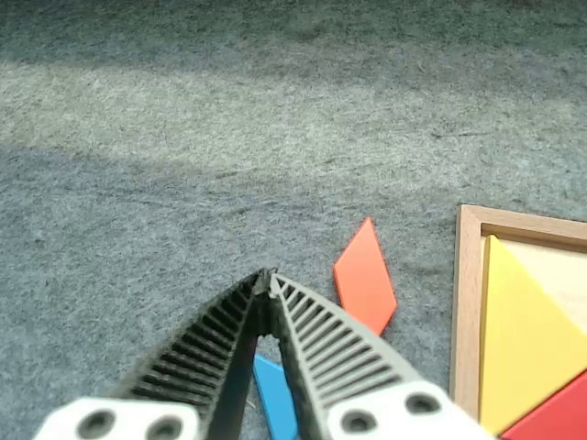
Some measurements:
camera range to pixel (543, 241):
8.3 inches
straight-line distance pixel (268, 196) to pixel (439, 320):
4.3 inches
pixel (393, 303) depth (from camera):
7.5 inches
distance camera to pixel (439, 320):
7.8 inches
d(pixel (212, 405), pixel (129, 173)):
7.6 inches
